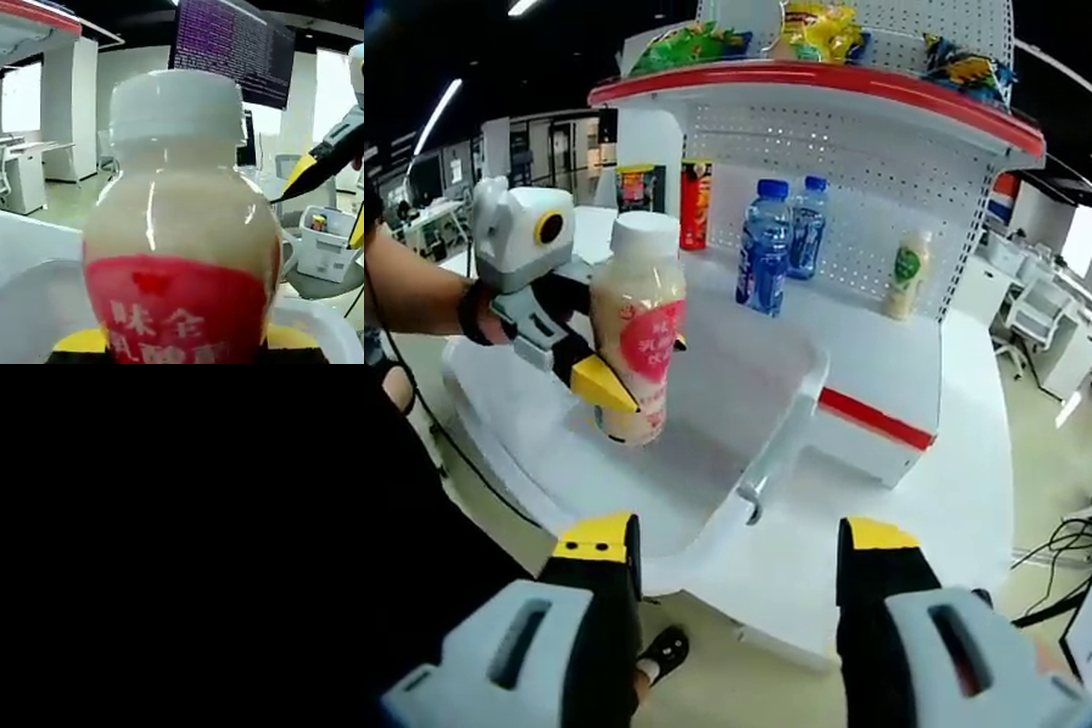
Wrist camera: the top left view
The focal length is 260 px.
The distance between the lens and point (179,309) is 0.06 m.
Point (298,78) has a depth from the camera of 3.90 m.
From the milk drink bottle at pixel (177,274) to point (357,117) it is 0.24 m.
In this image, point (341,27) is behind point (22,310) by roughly 2.52 m.
